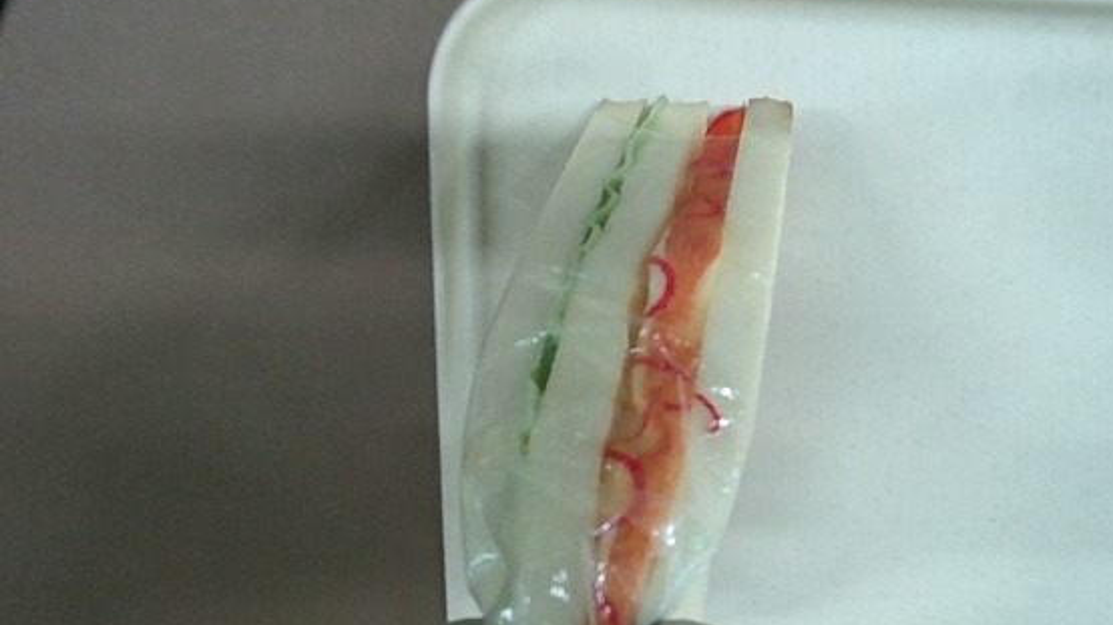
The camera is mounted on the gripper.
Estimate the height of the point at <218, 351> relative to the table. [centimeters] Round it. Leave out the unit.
0
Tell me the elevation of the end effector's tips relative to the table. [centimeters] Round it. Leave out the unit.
7
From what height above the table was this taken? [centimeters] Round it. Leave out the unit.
21
